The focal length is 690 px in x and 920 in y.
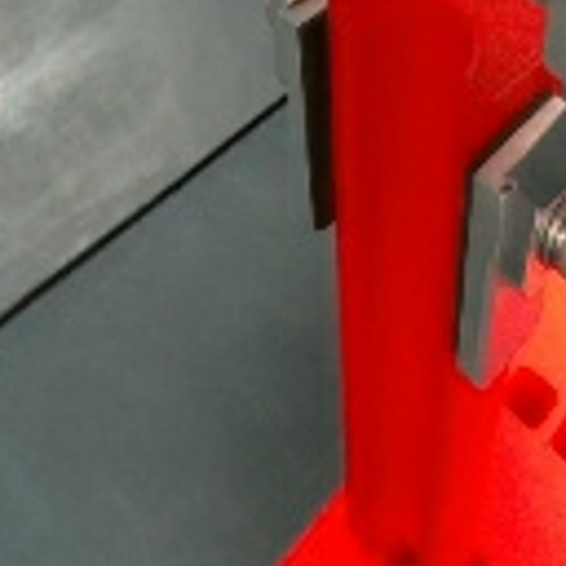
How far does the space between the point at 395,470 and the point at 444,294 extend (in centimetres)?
6.2

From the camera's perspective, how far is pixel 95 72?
42.3 cm

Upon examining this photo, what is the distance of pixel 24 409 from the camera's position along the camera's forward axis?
14.46 inches

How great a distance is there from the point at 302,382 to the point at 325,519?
0.326ft

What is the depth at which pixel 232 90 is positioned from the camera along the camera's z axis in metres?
0.449

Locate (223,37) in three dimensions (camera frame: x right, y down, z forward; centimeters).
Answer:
(-3.5, -11.3, 45.1)

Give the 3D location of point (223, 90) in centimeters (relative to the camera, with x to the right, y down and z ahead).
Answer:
(-3.5, -8.8, 44.7)

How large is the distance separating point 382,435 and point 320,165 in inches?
2.61

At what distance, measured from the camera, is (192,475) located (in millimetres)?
332

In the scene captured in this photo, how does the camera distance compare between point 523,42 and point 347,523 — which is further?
point 347,523

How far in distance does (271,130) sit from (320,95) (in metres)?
0.304

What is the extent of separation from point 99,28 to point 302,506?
0.243m

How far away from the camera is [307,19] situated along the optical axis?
14.5 centimetres

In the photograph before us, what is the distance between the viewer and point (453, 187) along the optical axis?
13.7cm

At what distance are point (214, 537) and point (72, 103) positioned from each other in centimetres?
20.9

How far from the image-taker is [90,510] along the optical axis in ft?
1.083

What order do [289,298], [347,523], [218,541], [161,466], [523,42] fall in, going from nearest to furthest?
[523,42]
[347,523]
[218,541]
[161,466]
[289,298]

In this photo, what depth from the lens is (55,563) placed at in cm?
31.9

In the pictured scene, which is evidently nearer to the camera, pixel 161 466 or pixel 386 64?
pixel 386 64

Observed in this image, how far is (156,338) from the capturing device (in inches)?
14.90

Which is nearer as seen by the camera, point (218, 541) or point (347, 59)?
point (347, 59)

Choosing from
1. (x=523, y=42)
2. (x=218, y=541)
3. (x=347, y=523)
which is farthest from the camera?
(x=218, y=541)

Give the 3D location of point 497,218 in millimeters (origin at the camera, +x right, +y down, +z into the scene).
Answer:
(39, -9, 125)
